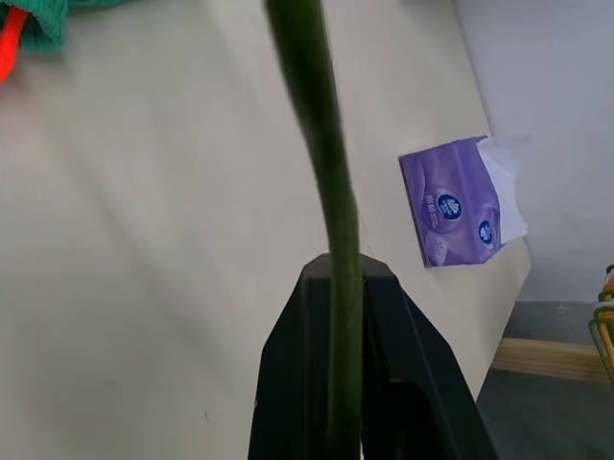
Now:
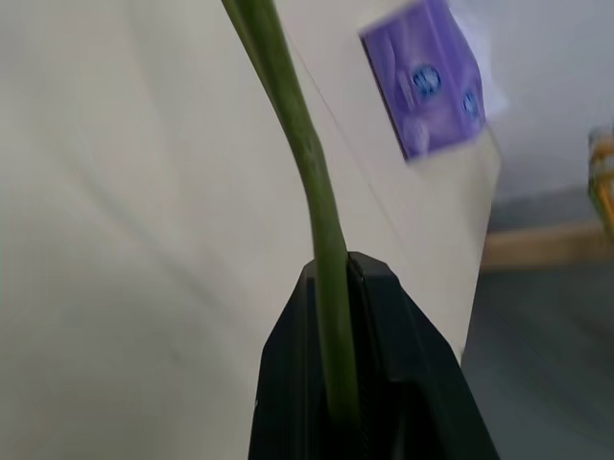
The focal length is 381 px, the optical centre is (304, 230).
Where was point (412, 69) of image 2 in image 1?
[438, 194]
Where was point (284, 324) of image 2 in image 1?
on the gripper
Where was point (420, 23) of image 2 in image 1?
[450, 159]
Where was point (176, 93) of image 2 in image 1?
[236, 230]
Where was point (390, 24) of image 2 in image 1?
[424, 155]
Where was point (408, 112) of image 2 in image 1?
[431, 228]
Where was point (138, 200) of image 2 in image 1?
[197, 312]
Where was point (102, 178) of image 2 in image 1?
[177, 297]
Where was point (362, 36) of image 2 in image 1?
[400, 159]
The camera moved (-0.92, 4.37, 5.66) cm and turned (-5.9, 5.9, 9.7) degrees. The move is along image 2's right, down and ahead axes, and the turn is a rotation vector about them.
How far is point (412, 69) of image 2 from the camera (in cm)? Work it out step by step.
In image 1: (438, 194)
Lens distortion: small
With the camera's turn undone = (438, 194) rotated by (5.9, -5.9, -9.7) degrees = (386, 137)
Shift in y = 137 − 69 = 68 px
Pixels from centre = 137 − 230 = -93 px
Depth = (focal length × move down − pixels from centre × move ahead) ÷ shift = (381 × 4.37 − (-93) × 5.66) ÷ 68 = (1664.97 − (-526.38)) ÷ 68 = 2191.35 ÷ 68 = 32.2 cm
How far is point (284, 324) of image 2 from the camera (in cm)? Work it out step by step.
In image 1: it moves with the camera, so can't triangulate
Depth ≈ 6.9 cm
